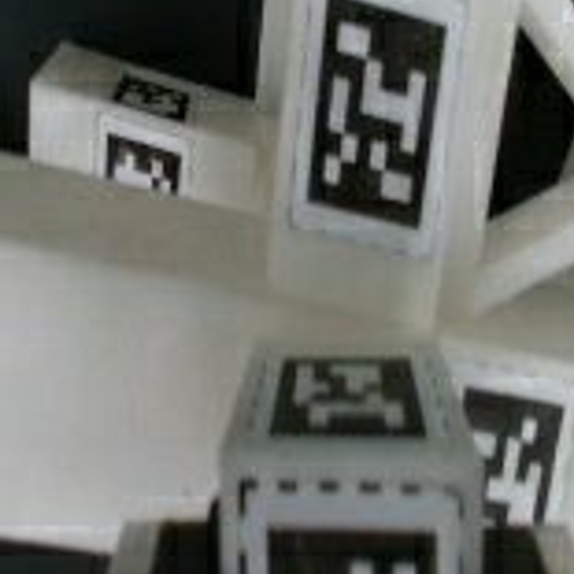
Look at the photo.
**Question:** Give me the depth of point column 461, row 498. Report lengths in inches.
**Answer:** 2.5 in.

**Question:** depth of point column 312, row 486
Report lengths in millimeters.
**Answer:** 64 mm.

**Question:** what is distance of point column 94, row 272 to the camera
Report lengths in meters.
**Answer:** 0.093 m.

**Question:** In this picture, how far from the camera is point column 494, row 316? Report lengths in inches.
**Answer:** 4.5 in.

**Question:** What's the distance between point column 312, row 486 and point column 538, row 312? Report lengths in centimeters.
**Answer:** 7.6 cm.

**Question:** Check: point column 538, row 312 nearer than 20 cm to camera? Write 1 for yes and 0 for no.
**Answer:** 1

